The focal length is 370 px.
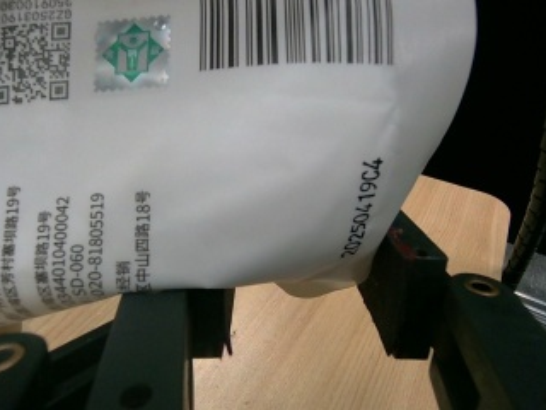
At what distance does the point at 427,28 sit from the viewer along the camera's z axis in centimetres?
5.9

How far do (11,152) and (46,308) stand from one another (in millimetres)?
27

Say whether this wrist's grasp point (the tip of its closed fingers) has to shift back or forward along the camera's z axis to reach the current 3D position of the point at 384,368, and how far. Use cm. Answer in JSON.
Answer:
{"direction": "forward", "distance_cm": 8.1}

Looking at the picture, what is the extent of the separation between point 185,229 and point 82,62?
33 mm

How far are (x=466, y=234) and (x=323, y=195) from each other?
0.268m

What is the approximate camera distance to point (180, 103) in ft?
0.196

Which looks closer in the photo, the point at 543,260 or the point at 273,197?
the point at 273,197

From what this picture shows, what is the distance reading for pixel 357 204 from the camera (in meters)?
0.064

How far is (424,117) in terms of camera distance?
0.203 ft

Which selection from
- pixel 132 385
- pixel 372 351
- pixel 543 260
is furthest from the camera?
pixel 543 260

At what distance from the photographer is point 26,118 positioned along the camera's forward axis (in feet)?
0.195

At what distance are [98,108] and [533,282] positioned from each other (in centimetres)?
127.8

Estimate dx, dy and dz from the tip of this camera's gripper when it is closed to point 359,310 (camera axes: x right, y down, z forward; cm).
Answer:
(4.6, 5.6, 11.2)

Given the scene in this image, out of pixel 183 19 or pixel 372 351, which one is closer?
pixel 183 19

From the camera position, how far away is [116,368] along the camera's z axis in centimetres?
4.8

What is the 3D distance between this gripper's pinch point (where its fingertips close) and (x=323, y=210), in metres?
0.052

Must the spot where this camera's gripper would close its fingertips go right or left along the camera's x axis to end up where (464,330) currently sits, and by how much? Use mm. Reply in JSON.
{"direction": "right", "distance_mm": 26}

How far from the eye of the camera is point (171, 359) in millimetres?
50

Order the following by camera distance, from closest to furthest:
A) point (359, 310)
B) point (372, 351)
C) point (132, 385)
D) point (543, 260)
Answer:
point (132, 385)
point (372, 351)
point (359, 310)
point (543, 260)

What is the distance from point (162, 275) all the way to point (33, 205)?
24 mm

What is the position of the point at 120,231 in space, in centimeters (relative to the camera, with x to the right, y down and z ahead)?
(-2.5, 0.4, 5.9)

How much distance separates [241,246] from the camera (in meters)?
0.062

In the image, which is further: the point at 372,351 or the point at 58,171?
the point at 372,351

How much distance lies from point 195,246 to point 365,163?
0.031 m

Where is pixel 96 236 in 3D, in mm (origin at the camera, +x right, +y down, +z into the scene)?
(-29, 5, 59)

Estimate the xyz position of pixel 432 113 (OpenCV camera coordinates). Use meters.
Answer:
(0.026, -0.015, 0.062)

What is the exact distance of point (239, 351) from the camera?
0.199m
